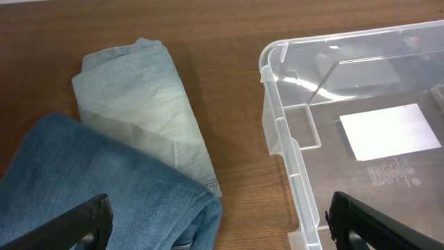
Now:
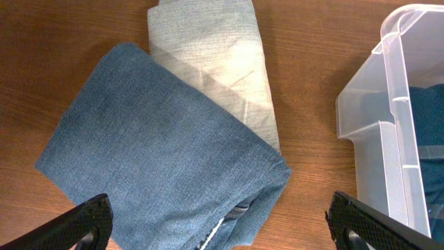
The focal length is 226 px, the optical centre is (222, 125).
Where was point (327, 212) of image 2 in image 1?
[271, 227]
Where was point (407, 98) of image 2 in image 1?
[283, 118]
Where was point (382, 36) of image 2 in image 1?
[260, 69]
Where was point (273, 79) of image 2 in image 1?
[202, 115]
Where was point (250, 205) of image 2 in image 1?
[194, 239]
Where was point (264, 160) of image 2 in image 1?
[185, 197]
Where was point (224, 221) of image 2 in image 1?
out of view
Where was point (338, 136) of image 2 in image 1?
[269, 153]
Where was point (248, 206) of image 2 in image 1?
[190, 241]
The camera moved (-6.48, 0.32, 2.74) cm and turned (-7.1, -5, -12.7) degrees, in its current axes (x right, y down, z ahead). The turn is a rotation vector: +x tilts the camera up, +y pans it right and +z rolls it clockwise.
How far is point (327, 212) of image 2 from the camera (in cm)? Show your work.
Same point in image 1: (271, 227)
Lens distortion: small
Without the rotation = (271, 227) rotated by (7.1, 5, 12.7) degrees = (269, 207)
Shift in x = 269 − 327 = -58 px
Pixels from centre = 269 − 222 = 47 px
Depth = (focal length × move right − pixels from centre × move ahead) / shift = (226 × (-6.48) − 47 × 2.74) / (-58) = (-1464.48 − 128.78) / (-58) = -1593.26 / (-58) = 27.5 cm
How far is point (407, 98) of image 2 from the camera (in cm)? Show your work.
Same point in image 1: (283, 118)
Lens distortion: small
Without the rotation = (283, 118) rotated by (7.1, 5, 12.7) degrees = (308, 106)
Shift in x = 308 − 407 = -99 px
Pixels from centre = 308 − 222 = 86 px
Depth = (focal length × move right − pixels from centre × move ahead) / shift = (226 × (-6.48) − 86 × 2.74) / (-99) = (-1464.48 − 235.64) / (-99) = -1700.12 / (-99) = 17.2 cm
